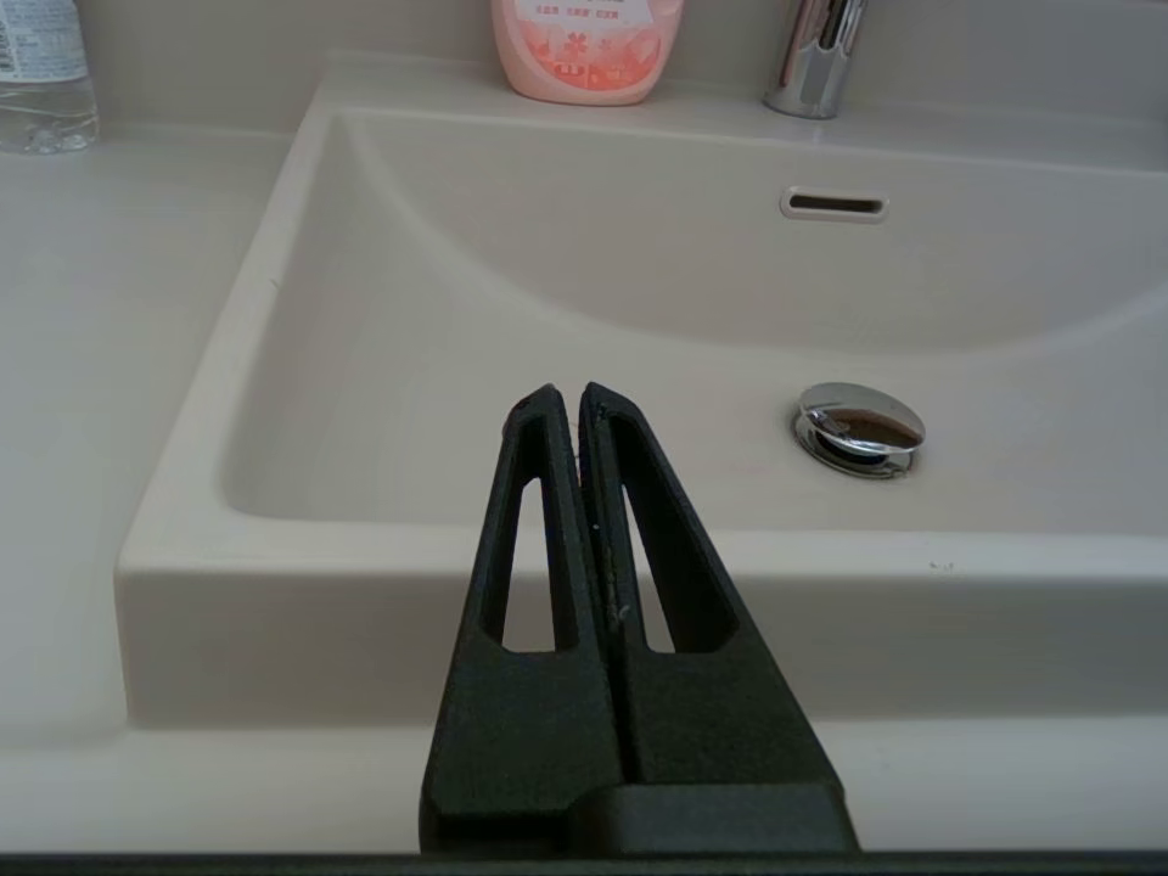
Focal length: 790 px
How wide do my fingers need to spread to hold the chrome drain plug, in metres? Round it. 0.07
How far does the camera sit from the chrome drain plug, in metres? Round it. 0.43
